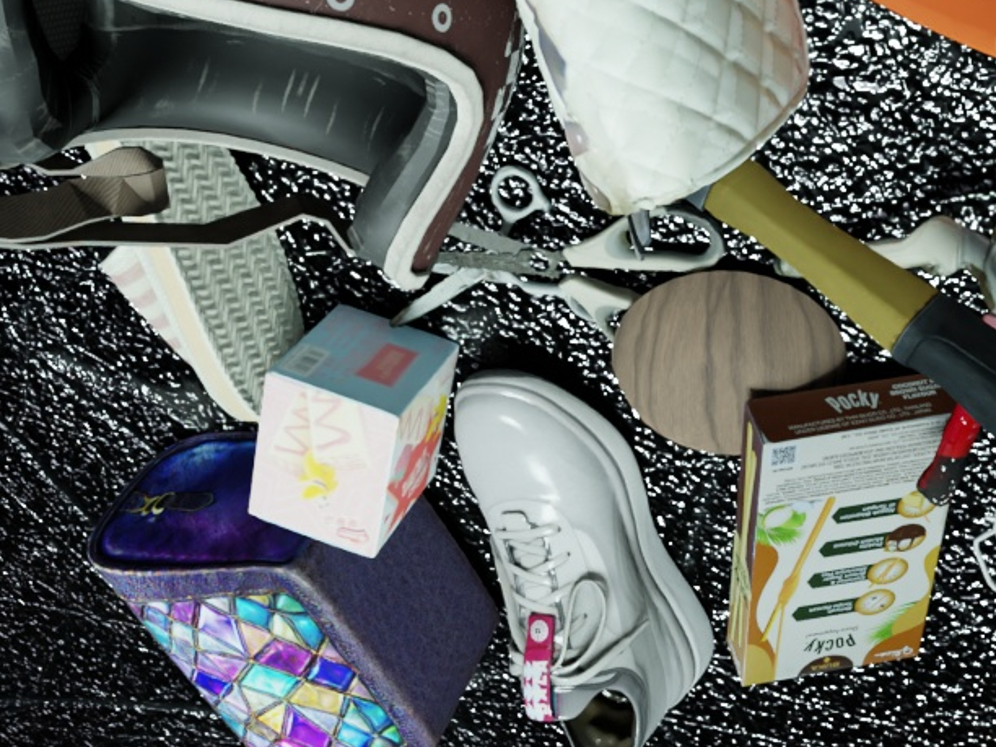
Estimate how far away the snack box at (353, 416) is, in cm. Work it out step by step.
Edges: (385, 318), (310, 538)
True span ≈ 12.9 cm
Span in pixels = √((385 − 310)² + (538 − 318)²) = 232 px
Focal length ≈ 1490 px
Depth = focal length × true span ÷ span in pixels = 1490 × 12.9 ÷ 232 = 82.8 cm
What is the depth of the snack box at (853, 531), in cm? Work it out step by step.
Edges: (849, 384), (831, 671)
True span ≈ 14.9 cm
Span in pixels = √((849 − 831)² + (671 − 384)²) = 288 px
Depth = focal length × true span ÷ span in pixels = 1490 × 14.9 ÷ 288 = 77.1 cm
